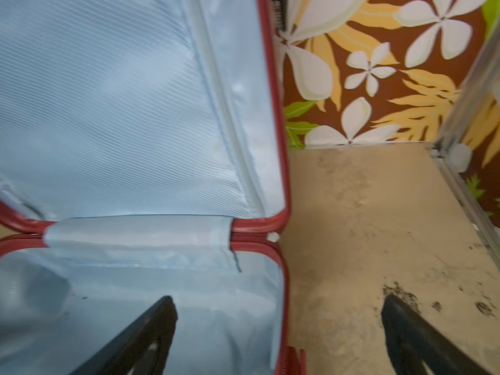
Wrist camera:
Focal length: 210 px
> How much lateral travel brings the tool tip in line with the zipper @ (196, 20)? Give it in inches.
My estimate is 2.2 inches to the left.
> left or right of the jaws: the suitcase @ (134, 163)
I'm going with left.
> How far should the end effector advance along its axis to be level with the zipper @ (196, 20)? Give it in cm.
That'd be 11.1 centimeters.
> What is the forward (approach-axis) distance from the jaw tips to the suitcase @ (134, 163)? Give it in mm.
Approx. 149 millimeters.
